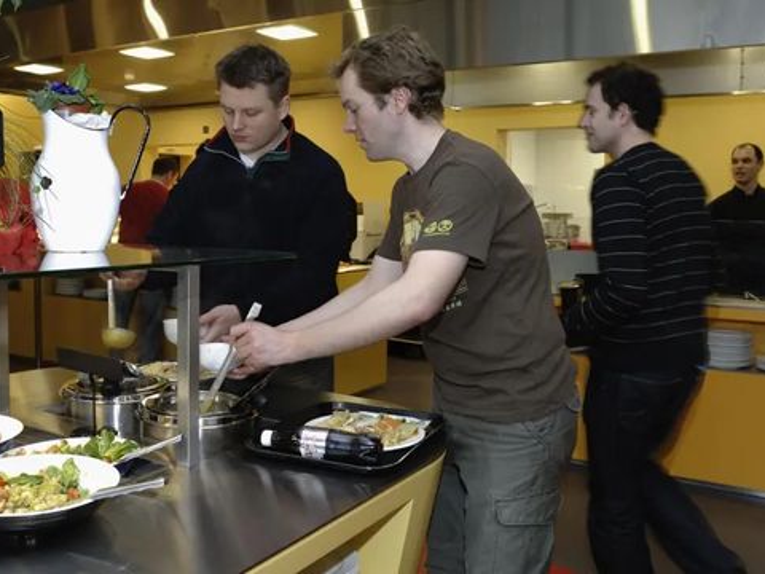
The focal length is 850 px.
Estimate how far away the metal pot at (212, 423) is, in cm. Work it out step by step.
Edges: (140, 407), (257, 415)
Physical size ~ 20.7 cm
Size in the image = sqrt((257 - 140)**2 + (415 - 407)**2) = 117 px
Depth = focal length * physical size / size in the image = 850 * 20.7 / 117 = 150.4 cm
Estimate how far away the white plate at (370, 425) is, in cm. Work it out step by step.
Edges: (306, 422), (424, 438)
Physical size ~ 21.1 cm
Size in the image = sqrt((424 - 306)**2 + (438 - 422)**2) = 119 px
Depth = focal length * physical size / size in the image = 850 * 21.1 / 119 = 150.7 cm
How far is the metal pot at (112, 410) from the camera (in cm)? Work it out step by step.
Edges: (61, 386), (165, 389)
Physical size ~ 19.0 cm
Size in the image = sqrt((165 - 61)**2 + (389 - 386)**2) = 104 px
Depth = focal length * physical size / size in the image = 850 * 19.0 / 104 = 155.3 cm
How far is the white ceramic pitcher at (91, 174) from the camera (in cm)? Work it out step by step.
Edges: (90, 113), (90, 253)
Physical size ~ 22.1 cm
Size in the image = 253 - 113 = 140 px
Depth = focal length * physical size / size in the image = 850 * 22.1 / 140 = 134.2 cm
